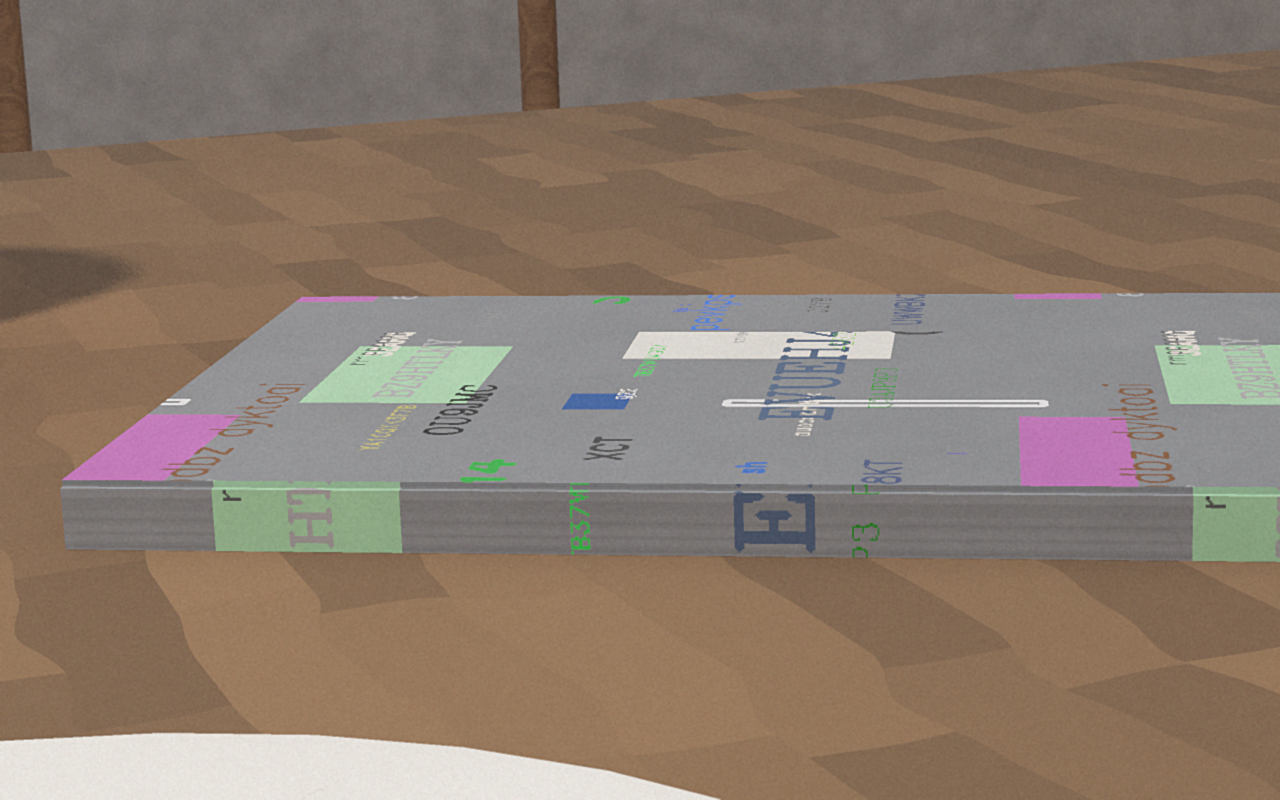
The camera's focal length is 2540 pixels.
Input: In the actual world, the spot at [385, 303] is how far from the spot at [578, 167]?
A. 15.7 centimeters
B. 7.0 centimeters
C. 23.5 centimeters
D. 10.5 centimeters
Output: C
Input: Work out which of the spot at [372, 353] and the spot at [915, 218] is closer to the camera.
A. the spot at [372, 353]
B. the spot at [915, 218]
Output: A
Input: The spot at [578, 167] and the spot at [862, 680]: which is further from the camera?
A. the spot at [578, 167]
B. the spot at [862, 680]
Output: A
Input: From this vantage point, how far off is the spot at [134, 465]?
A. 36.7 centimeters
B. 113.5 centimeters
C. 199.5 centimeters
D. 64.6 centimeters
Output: A
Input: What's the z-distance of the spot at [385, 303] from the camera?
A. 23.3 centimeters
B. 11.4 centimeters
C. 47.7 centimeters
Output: C
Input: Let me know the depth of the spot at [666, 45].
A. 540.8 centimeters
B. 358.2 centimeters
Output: B
